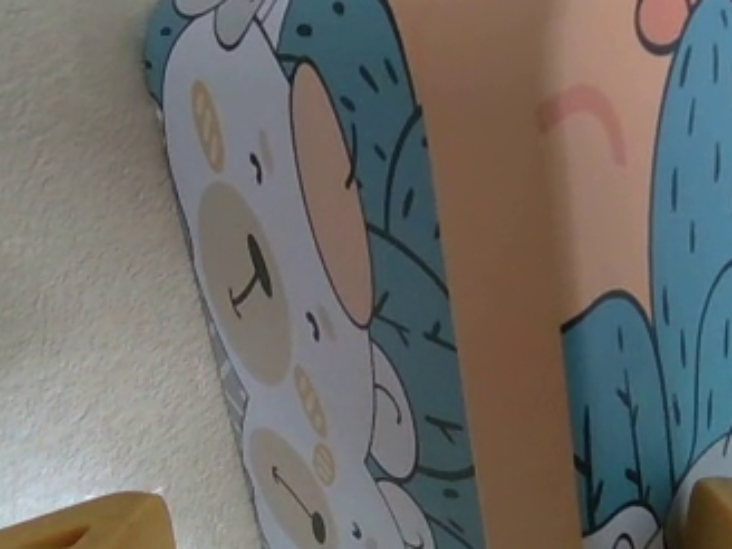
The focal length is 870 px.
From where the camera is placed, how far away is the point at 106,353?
12.6cm

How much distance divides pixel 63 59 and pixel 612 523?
8.7cm

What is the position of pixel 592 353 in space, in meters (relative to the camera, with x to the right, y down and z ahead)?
(0.019, 0.007, 0.075)

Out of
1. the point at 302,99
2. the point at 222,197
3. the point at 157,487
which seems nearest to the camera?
the point at 302,99

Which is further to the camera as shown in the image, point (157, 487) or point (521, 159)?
point (157, 487)

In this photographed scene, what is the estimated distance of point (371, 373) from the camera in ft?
0.326

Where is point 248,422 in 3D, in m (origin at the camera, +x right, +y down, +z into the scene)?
(-0.018, 0.022, 0.135)

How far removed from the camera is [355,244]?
0.304ft

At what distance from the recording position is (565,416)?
7.7cm

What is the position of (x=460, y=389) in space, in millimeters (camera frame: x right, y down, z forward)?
(9, 11, 87)

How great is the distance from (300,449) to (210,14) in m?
0.060

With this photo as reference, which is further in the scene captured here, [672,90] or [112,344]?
[112,344]

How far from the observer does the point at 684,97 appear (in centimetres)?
7.5

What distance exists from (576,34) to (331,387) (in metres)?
0.058

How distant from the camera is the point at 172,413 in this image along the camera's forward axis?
0.135m

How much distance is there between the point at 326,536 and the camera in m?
0.127

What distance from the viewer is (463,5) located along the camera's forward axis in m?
0.069

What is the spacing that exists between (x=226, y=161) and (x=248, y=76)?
1.5 cm

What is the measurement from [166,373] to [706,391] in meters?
0.078

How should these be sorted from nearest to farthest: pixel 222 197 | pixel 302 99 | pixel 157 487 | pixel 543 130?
pixel 543 130 → pixel 302 99 → pixel 222 197 → pixel 157 487

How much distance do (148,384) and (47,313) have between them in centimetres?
1.9

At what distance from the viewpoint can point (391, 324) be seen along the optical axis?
0.093m

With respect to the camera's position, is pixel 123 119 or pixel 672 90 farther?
pixel 123 119
